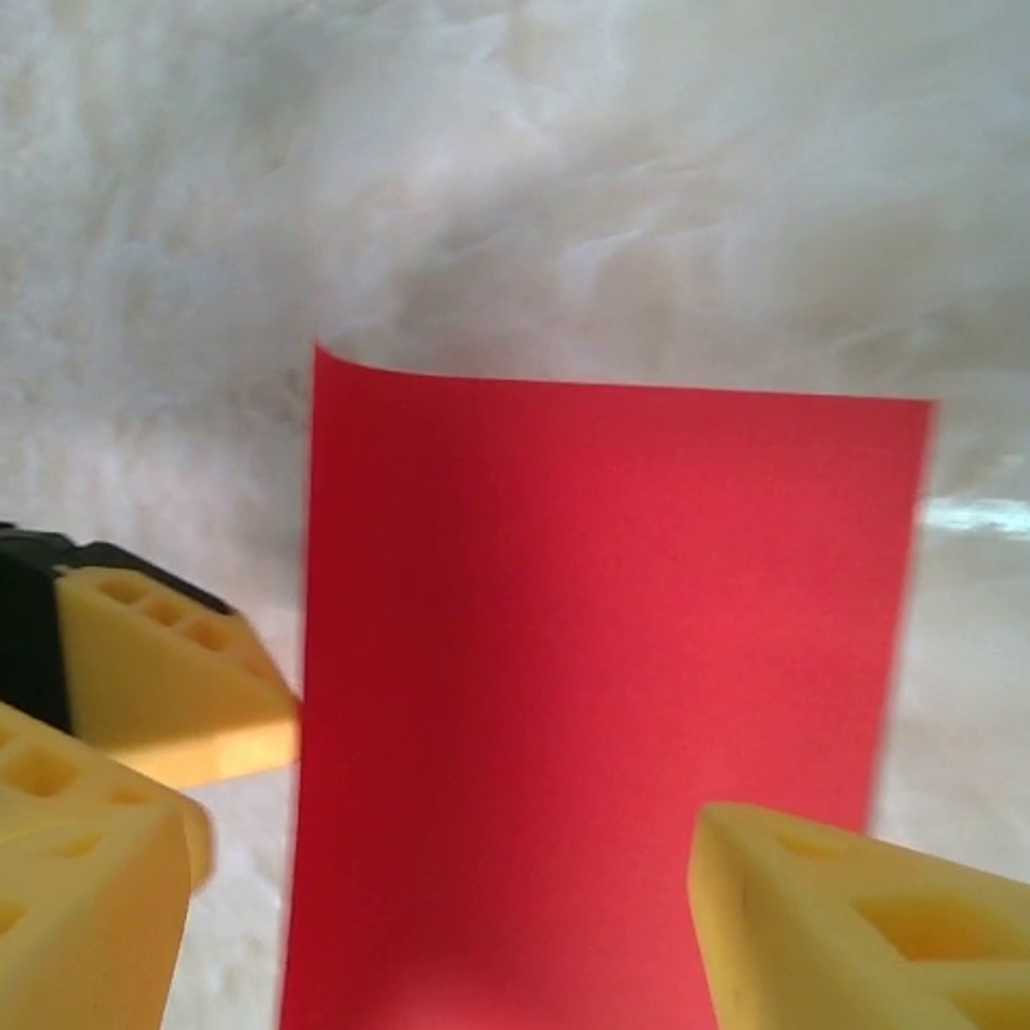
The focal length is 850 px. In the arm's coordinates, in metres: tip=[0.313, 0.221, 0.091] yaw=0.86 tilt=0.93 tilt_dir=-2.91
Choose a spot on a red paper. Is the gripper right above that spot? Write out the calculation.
Red paper: at (604, 606)
Going straight down, the gripper lands at: (773, 734)
Error right in the image ≈ -0.035 m
Error up in the image ≈ 0.021 m
Image right, in the arm's axes = (cos(yaw), sin(yaw)) = (cos(0.86), sin(0.86)) = (0.652, 0.758)
Image up, in the arm's axes = (-sin(yaw), cos(yaw)) = (-0.758, 0.652)
Move = error right × image right + error up × image up = -0.035 × (0.652, 0.758) + 0.021 × (-0.758, 0.652) = (-0.039, -0.013) m
Target = tip + move = (0.313, 0.221) + (-0.039, -0.013) = (0.274, 0.208) m
Distance to move = √((-0.039)² + (-0.013)²) = 0.041 m
Lined up (within 0.02 m)? 0.041 ≥ 0.02, so no
